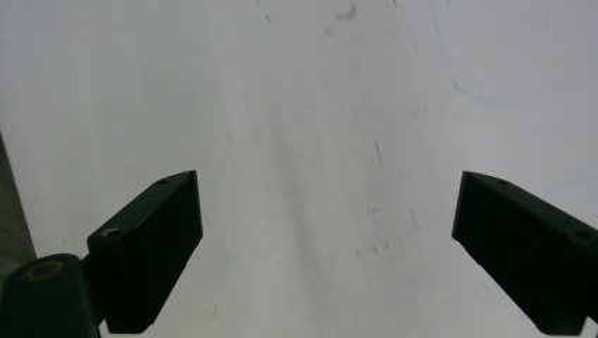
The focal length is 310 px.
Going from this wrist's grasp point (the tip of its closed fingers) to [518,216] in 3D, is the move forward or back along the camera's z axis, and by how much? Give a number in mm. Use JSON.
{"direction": "back", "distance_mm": 39}

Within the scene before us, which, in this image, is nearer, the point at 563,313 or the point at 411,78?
the point at 563,313

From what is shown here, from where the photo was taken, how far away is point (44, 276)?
0.185 feet

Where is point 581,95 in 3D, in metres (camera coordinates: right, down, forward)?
(0.202, -0.053, 0.216)

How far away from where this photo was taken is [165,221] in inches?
2.98

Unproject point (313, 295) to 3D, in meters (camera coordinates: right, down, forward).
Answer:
(0.011, 0.086, 0.209)

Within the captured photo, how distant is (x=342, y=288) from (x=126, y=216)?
17.2 cm

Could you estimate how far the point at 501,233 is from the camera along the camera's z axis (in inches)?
3.09

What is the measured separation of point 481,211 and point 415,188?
130mm

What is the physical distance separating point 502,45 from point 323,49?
0.127 metres

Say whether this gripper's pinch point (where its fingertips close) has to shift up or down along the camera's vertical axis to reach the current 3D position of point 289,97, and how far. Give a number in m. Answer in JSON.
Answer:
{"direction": "up", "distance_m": 0.057}

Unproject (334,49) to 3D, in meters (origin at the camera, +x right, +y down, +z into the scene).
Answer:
(0.025, -0.082, 0.208)

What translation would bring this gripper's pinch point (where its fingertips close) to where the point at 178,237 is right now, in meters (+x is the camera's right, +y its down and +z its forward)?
(-0.041, 0.010, -0.030)

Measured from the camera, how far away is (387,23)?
20.9 cm

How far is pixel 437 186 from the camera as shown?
0.212 meters

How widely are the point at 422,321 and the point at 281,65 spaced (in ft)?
0.664

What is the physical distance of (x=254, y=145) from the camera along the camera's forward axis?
20.7 centimetres

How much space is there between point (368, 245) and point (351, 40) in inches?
5.57

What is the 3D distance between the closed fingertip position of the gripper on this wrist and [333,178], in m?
0.098

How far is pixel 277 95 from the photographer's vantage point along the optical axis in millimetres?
207

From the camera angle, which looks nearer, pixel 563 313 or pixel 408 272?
pixel 563 313

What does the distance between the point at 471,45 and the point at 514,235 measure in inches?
7.27

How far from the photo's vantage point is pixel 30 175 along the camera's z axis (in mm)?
203

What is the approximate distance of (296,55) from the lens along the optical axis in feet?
0.679
